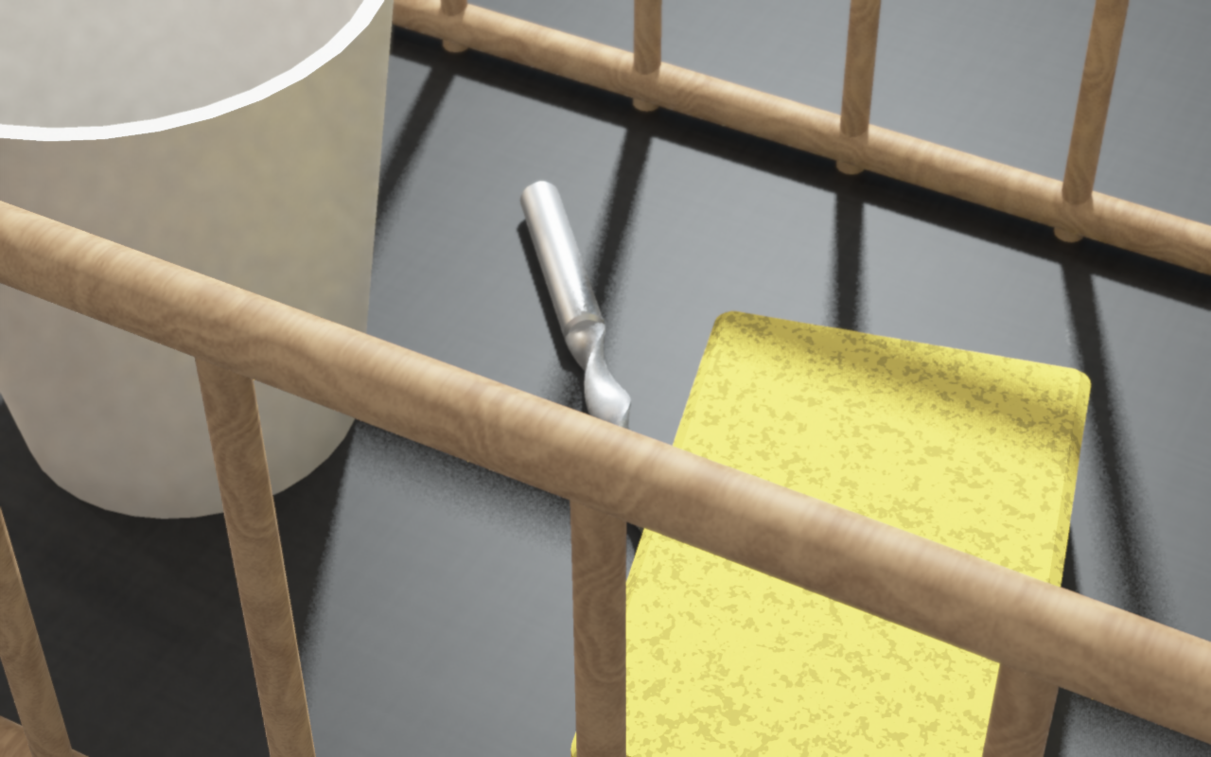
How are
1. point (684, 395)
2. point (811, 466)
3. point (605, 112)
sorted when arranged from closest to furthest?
point (811, 466) → point (684, 395) → point (605, 112)

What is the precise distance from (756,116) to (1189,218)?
0.093 m

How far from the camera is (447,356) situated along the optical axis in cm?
42.1

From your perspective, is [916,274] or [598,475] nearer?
[598,475]

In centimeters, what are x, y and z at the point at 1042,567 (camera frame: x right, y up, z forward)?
(6.9, -3.0, 34.1)

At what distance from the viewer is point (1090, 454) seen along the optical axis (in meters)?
0.401

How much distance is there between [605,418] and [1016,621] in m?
0.198

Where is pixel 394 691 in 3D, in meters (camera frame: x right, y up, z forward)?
(-0.035, -0.052, 0.362)

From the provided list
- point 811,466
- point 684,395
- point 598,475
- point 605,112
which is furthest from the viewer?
point 605,112

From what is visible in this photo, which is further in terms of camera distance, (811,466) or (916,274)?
(916,274)

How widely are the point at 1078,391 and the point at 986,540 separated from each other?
0.129 feet

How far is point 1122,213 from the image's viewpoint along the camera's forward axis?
0.434m

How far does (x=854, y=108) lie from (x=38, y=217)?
232 mm

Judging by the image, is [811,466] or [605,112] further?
[605,112]

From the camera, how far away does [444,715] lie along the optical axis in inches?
14.11

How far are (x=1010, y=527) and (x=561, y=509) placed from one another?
8.5cm

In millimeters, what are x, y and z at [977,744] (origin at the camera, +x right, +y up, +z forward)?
(54, -53, 316)

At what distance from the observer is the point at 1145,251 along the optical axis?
43.5 centimetres

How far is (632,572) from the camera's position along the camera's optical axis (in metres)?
0.342

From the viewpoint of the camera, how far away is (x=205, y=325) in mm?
240

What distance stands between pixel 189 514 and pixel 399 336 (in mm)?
59

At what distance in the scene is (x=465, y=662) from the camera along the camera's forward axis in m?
0.366

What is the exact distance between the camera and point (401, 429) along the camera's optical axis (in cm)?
23.3
